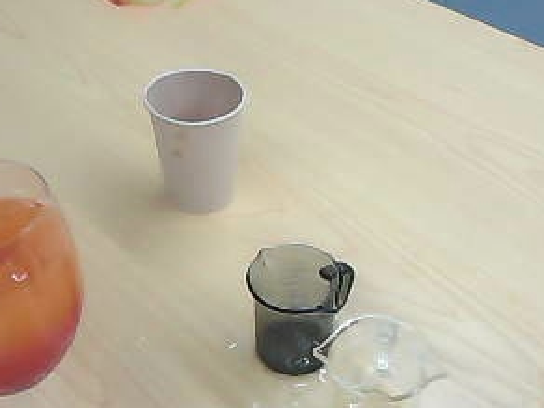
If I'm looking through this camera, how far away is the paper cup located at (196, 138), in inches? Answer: 23.9
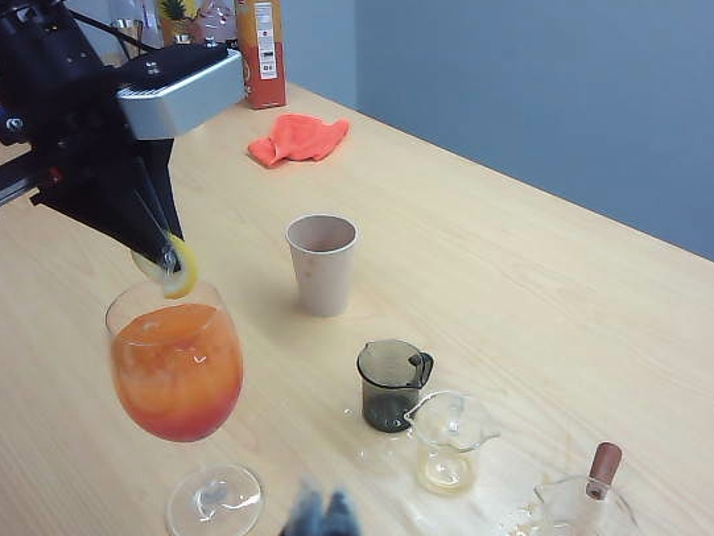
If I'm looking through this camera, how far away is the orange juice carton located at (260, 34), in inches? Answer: 42.7
